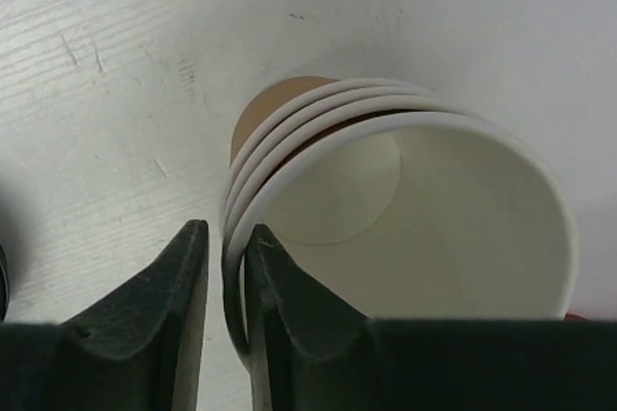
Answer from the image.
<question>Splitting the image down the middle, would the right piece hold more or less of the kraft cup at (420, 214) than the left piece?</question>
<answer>more</answer>
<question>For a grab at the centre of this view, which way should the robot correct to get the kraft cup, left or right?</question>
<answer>right</answer>
